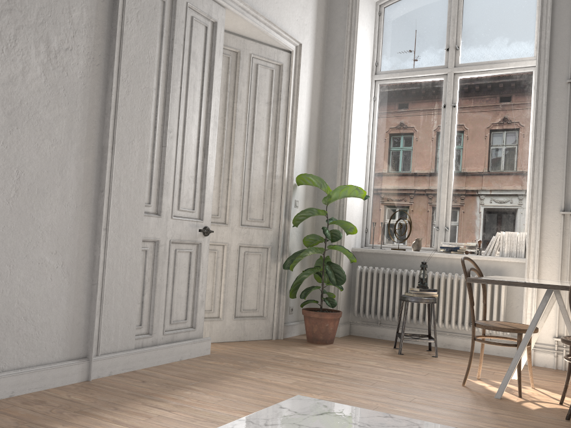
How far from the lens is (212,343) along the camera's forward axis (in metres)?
5.14

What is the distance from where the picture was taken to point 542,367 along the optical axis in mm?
4934

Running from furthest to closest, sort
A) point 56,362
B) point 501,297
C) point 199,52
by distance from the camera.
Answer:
point 501,297, point 199,52, point 56,362

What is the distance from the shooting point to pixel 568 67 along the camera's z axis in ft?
16.7

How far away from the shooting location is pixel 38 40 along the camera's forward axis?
324 cm

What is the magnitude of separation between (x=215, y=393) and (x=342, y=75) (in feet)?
12.8

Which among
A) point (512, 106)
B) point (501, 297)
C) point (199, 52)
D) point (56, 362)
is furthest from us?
point (512, 106)

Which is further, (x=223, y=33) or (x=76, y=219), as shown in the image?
(x=223, y=33)

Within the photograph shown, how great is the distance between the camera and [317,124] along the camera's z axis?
621cm

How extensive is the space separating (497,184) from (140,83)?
12.1 feet

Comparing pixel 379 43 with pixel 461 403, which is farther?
pixel 379 43

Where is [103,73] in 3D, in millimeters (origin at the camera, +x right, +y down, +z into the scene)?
(-1137, -881, 3645)

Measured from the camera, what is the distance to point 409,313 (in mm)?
5713

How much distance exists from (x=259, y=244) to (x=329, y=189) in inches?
34.5

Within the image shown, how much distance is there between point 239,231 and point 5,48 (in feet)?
8.82

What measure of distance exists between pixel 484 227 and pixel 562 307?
1.97 m

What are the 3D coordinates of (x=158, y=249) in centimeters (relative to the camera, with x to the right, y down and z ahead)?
(-91, 25, 414)

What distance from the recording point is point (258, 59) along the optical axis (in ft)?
18.0

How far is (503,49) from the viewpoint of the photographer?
232 inches

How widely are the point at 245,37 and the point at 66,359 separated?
130 inches

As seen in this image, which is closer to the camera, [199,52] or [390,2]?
[199,52]

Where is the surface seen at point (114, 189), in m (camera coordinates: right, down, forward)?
(-1.10, -0.16, 3.74)

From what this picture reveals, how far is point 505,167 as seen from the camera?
227 inches
